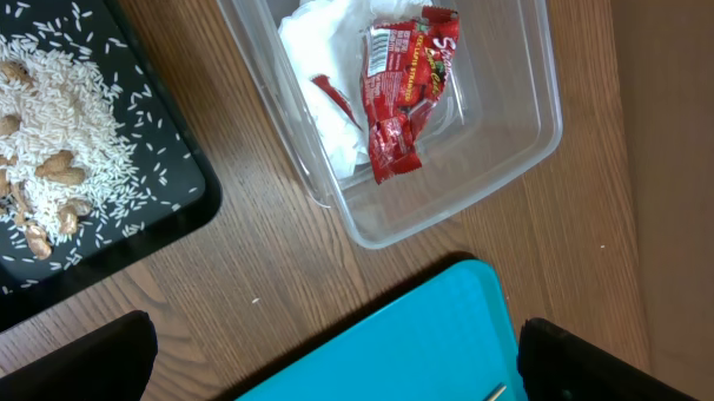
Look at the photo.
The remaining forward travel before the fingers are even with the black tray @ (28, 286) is 0.146 m.
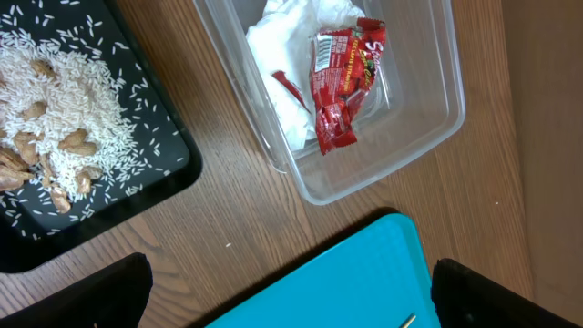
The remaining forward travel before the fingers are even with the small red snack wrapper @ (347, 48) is 0.215 m.
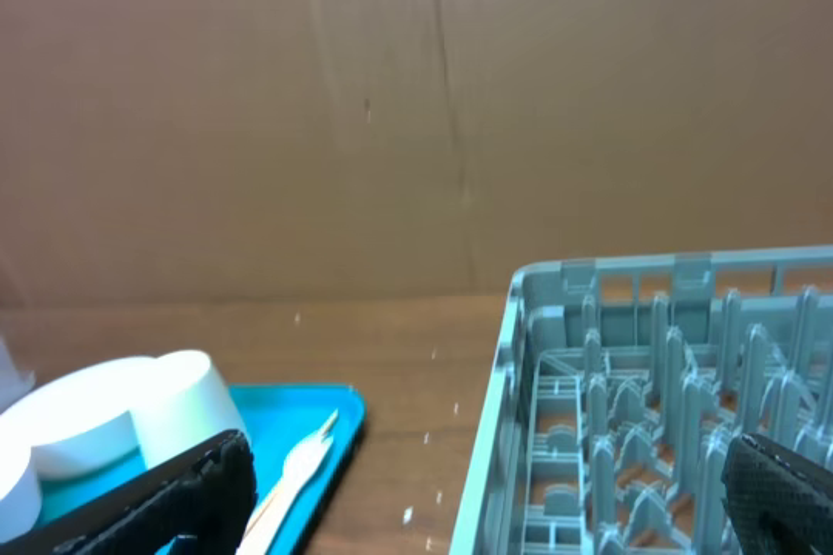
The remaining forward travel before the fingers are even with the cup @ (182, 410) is 0.212 m.
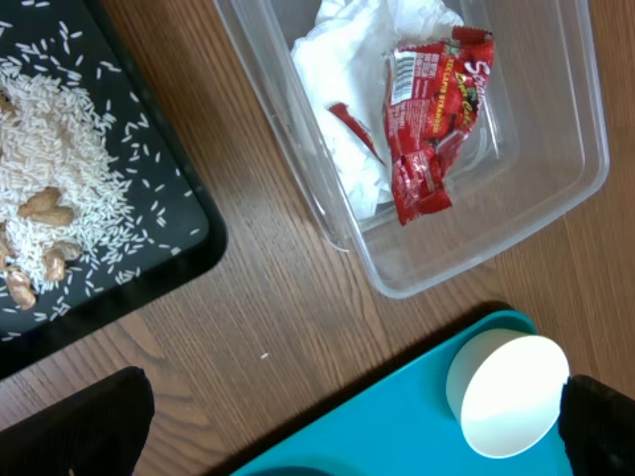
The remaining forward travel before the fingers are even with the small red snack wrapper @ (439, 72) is 0.216 m.
